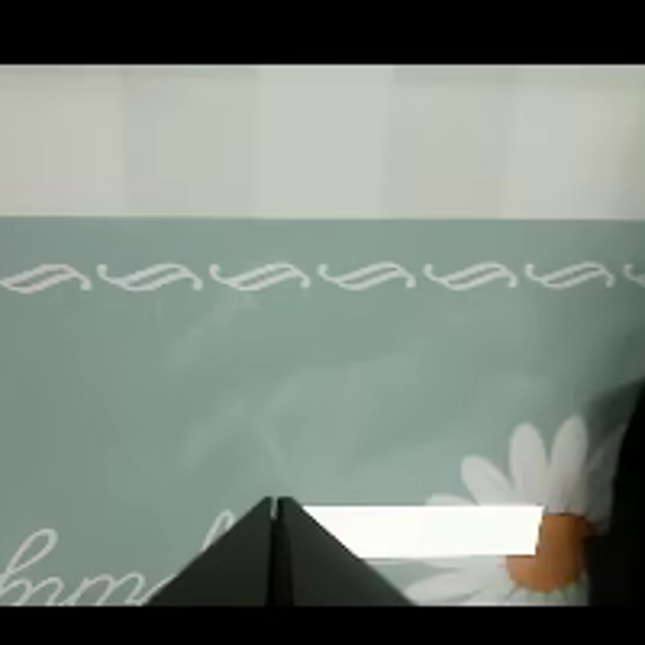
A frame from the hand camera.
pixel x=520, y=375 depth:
29.8 centimeters
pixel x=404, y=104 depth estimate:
25.5 centimeters
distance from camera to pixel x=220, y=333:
26.8 centimeters
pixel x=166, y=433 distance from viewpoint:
27.7 centimeters
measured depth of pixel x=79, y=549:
28.5 centimeters
